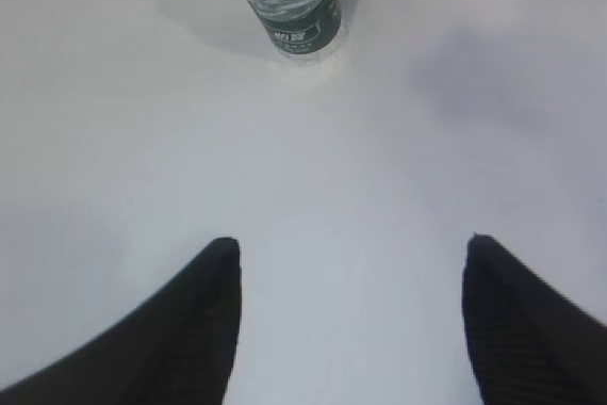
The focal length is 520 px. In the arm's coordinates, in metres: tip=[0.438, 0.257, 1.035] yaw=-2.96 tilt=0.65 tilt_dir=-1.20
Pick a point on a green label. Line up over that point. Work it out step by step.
Green label: pixel (301, 36)
Where the gripper would land: (396, 280)
Offset right in the picture ≈ -0.061 m
Offset up in the picture ≈ 0.165 m
Picture right, in the arm's axes = (cos(yaw), sin(yaw)) = (cos(-2.96), sin(-2.96)) = (-0.984, -0.181)
Picture up, in the arm's axes = (-sin(yaw), cos(yaw)) = (0.181, -0.984)
Move = offset right × picture right + offset up × picture up = -0.061 × (-0.984, -0.181) + 0.165 × (0.181, -0.984) = (0.090, -0.151) m
Goal = tip + move = (0.438, 0.257) + (0.090, -0.151) = (0.528, 0.106) m
Length of the move = √(0.090² + (-0.151)²) = 0.176 m
Lined up already (within 0.02 m)? 0.176 ≥ 0.02, so no
